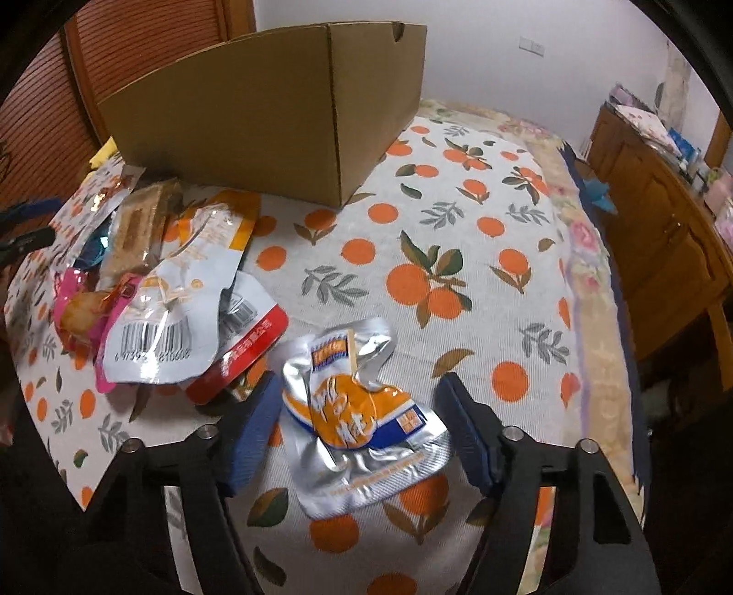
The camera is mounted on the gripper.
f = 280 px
Could you check if the spot at x=332, y=534 is closer to the camera than 180 mm?
A: No B: Yes
Answer: B
What is the distance between the camera and the spot at x=195, y=446?
A: 245 mm B: 65 mm C: 33 mm D: 126 mm
Answer: B
How far back from the spot at x=234, y=461 is the spot at x=352, y=182 along the optical axis?
A: 119 mm B: 65 mm
Answer: A
Looking from the camera, how much further away is the spot at x=198, y=123 than the spot at x=198, y=334?
A: 54 mm B: 38 mm
Answer: A
How far is the spot at x=270, y=334 from where the picture was taken?
A: 199 mm B: 472 mm C: 306 mm D: 129 mm
Answer: D
Could you work out the distance between the spot at x=332, y=534 and the spot at x=270, y=334?
A: 180 mm B: 51 mm C: 96 mm
Answer: C
